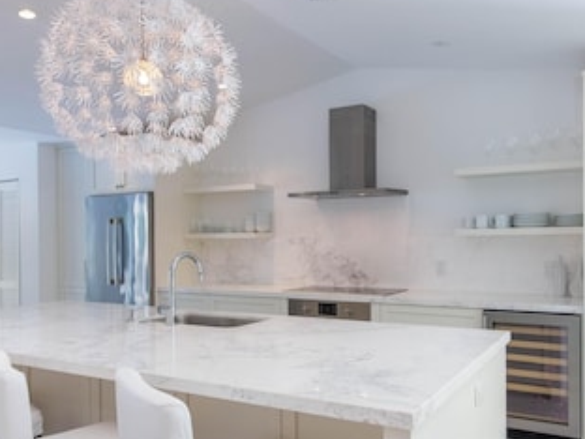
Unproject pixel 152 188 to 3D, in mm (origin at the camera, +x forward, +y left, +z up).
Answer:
(6129, 1360, 293)

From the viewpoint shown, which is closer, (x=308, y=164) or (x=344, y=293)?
(x=344, y=293)

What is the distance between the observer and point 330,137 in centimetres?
504

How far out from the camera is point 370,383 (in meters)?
1.70

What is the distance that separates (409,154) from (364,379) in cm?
343

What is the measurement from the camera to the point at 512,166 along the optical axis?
423 cm

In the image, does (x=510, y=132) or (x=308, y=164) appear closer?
(x=510, y=132)

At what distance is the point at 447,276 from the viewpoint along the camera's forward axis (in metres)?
4.74

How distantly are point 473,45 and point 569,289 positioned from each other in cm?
180

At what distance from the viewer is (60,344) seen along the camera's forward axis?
95.5 inches

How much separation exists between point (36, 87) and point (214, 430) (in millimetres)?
3317

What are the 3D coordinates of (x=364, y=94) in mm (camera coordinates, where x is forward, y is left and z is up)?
(5177, -609, 1032)

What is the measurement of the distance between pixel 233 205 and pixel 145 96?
130 inches

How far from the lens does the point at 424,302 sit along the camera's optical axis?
4108mm

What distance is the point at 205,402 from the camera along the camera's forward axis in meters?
2.36

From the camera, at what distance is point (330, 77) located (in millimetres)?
5331

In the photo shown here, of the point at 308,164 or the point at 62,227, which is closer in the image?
the point at 308,164

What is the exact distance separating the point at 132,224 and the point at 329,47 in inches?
107

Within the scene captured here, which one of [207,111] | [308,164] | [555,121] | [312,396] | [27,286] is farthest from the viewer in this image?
[27,286]

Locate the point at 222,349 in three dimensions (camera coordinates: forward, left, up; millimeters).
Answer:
(2261, 256, -483)

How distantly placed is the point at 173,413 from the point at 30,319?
2069 mm

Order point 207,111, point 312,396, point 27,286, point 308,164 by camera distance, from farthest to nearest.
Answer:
point 27,286 → point 308,164 → point 207,111 → point 312,396

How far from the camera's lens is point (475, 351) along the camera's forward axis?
217cm
